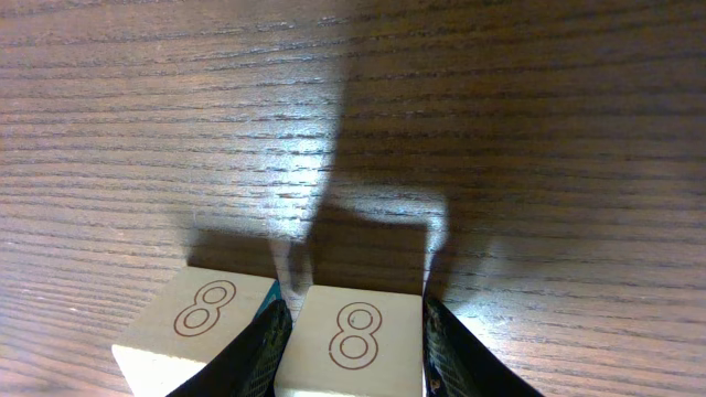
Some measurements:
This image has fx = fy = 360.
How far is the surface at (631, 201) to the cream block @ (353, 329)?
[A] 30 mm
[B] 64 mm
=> B
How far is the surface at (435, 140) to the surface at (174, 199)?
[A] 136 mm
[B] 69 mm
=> B
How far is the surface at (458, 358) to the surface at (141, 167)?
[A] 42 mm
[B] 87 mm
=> B
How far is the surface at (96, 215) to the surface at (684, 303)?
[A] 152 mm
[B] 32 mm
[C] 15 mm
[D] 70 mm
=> A
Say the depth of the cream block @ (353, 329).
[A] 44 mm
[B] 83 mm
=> B
